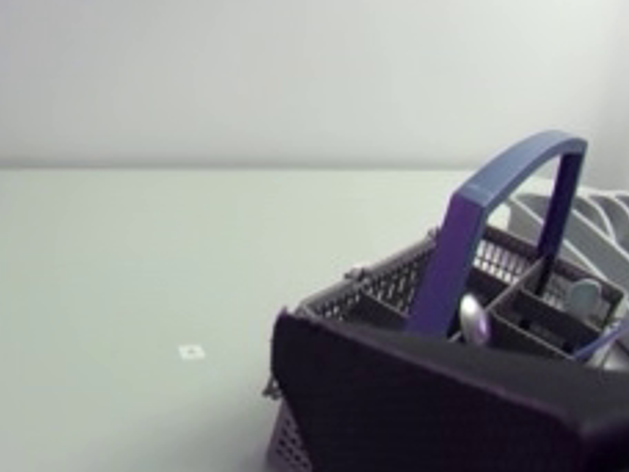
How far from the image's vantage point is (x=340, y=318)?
1.221 ft

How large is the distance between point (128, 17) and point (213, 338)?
0.421 m

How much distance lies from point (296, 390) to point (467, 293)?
0.354m

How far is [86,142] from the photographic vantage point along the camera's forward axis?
0.740 m

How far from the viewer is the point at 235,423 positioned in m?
0.409

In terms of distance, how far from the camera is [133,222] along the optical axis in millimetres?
639

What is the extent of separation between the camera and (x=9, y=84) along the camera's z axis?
0.664m

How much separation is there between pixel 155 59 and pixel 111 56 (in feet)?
0.183

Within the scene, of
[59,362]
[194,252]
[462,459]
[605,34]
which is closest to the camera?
[462,459]

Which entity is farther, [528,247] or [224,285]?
[224,285]

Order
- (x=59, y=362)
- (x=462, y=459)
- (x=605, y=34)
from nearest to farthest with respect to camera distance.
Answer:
(x=462, y=459), (x=59, y=362), (x=605, y=34)

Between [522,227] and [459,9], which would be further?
[459,9]

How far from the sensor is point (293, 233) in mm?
688

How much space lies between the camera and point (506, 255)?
0.479 metres

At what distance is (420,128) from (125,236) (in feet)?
1.720

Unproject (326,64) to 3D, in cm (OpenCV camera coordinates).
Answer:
(2.4, -22.9, 83.8)

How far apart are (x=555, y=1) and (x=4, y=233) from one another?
930 millimetres

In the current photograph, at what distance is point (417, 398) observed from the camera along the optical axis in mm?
75

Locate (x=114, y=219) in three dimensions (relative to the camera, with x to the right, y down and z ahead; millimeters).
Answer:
(-210, -17, 635)

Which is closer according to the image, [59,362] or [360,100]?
[59,362]

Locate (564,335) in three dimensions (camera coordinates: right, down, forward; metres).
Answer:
(0.174, 0.067, 0.399)

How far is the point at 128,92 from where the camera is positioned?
0.735 meters

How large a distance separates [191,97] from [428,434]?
2.456 feet
